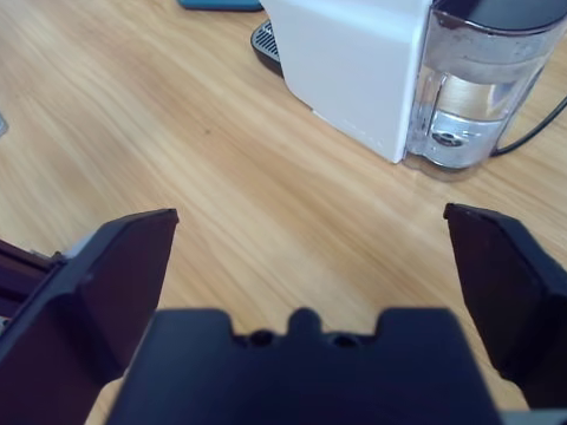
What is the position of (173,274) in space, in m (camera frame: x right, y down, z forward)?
(-0.110, 0.062, 0.357)

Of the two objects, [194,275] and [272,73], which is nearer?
[194,275]

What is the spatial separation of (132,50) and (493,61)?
50.7 cm

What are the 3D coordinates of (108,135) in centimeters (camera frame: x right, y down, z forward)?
(-22.4, -9.9, 47.1)

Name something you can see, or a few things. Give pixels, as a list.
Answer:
- clear water tank [488, 93]

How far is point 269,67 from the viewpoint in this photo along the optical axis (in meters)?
0.46

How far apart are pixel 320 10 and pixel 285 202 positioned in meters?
0.18

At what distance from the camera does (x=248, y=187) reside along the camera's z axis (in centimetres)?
39.0

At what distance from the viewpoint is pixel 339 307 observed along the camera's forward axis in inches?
12.12

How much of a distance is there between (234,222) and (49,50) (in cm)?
47.4

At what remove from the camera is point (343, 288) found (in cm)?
31.5

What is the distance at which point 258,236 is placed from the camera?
1.174ft

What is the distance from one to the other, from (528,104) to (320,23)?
0.25m

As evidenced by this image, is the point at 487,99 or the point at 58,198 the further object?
the point at 58,198

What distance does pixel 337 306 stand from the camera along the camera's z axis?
1.013 ft

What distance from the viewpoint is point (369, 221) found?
1.120ft

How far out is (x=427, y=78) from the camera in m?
0.26

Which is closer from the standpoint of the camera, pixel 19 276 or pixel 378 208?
pixel 19 276
